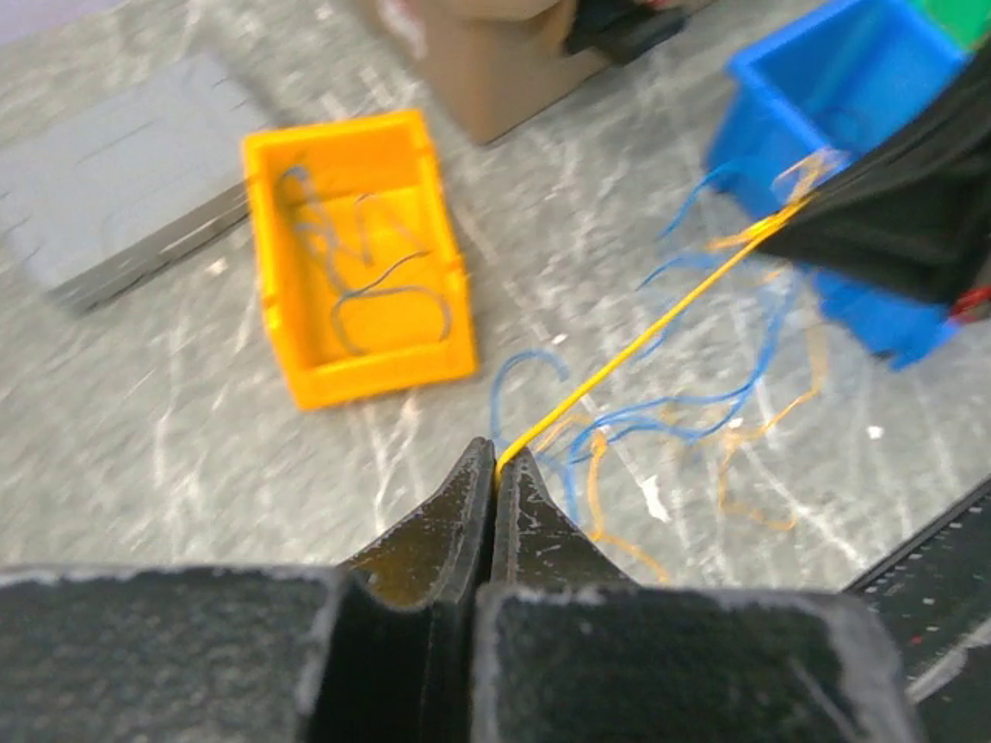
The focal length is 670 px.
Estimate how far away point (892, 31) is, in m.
0.49
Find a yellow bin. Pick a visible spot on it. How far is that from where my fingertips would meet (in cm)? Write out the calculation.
Where the fingertips would meet: at (503, 454), depth ≈ 14.9 cm
Yellow bin: at (361, 263), depth ≈ 50.0 cm
Ahead = object depth − fingertip depth = 50.0 − 14.9 = 35.1 cm
Right of the fingertips ≈ -12.0 cm
Down from the fingertips ≈ -10.1 cm
Total distance = √(ahead² + right² + down²) = √(35.1² + (-12.0)² + (-10.1)²) = 38.4 cm
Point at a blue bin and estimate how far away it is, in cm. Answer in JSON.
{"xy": [849, 70], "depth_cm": 53.8}
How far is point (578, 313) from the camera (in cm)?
50.6
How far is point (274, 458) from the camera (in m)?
0.45
